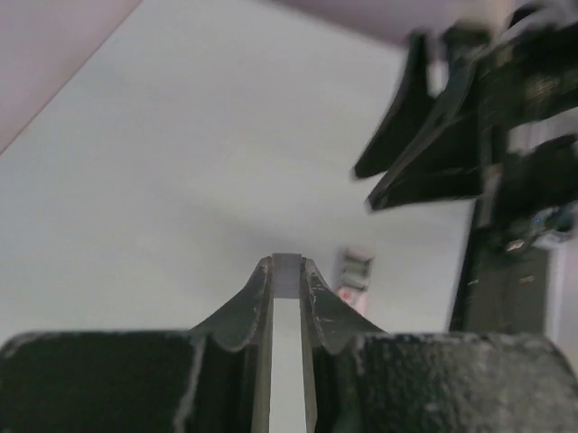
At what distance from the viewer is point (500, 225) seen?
52.8 cm

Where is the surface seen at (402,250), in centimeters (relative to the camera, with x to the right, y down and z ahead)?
(15.8, 4.5, 50.6)

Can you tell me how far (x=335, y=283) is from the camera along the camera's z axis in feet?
1.571

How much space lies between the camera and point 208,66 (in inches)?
23.14

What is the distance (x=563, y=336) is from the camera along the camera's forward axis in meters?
0.480

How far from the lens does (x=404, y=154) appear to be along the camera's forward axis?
0.799 ft

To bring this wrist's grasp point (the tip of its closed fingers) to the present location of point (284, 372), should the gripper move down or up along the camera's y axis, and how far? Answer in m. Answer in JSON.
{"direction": "down", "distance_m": 0.019}

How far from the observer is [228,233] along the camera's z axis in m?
0.490

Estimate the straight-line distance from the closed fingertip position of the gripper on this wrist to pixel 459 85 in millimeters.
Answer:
156

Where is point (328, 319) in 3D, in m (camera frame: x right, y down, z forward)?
(0.008, 0.023, 0.081)

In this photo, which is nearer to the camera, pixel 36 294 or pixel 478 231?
pixel 36 294

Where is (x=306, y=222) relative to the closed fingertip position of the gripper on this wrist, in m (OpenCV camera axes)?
(0.023, -0.013, 0.357)

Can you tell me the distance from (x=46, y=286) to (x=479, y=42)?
0.518 m

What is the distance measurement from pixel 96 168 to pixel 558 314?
27.13 inches

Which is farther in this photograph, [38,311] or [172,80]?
[172,80]

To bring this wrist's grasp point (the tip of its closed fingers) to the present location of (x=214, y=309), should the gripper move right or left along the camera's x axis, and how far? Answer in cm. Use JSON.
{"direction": "left", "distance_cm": 9.8}

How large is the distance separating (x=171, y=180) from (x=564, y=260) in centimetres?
59.6

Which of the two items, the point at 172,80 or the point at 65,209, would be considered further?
the point at 172,80

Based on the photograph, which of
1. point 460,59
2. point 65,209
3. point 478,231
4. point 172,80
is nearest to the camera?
point 460,59

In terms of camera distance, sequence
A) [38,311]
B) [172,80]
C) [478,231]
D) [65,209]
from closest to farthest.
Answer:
1. [38,311]
2. [65,209]
3. [478,231]
4. [172,80]

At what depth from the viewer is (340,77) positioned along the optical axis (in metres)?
0.607

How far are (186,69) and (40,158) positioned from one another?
25.8 centimetres

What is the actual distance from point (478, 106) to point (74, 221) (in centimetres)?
49.0

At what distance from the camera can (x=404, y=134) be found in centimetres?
25.5

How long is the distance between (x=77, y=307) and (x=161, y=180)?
19.7cm

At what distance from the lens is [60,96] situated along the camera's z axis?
54.1 centimetres

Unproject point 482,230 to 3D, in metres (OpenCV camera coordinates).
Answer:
(0.285, 0.017, 0.525)
